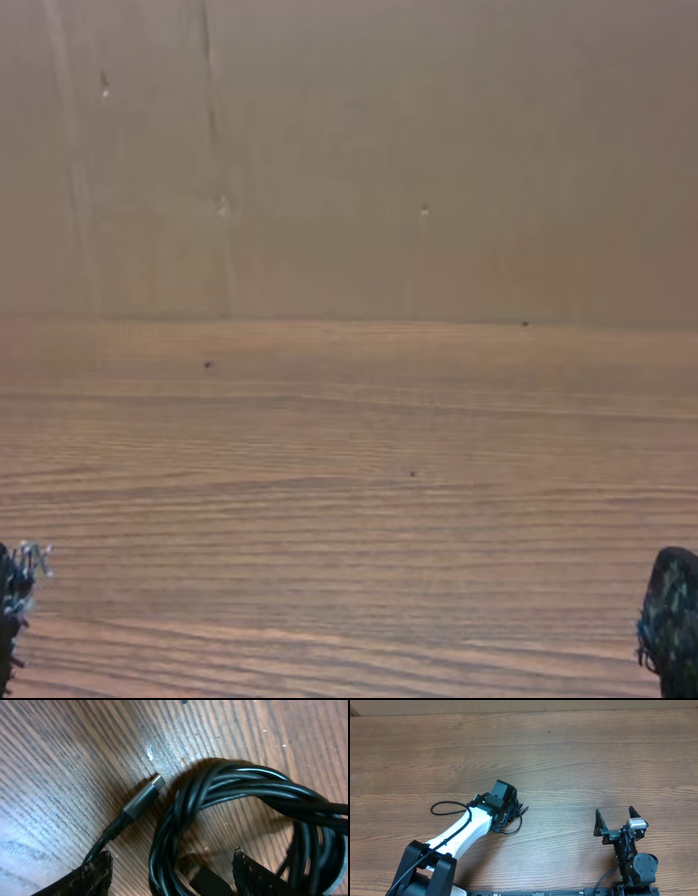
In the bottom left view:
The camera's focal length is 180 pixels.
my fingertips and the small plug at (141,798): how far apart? 3.8 centimetres
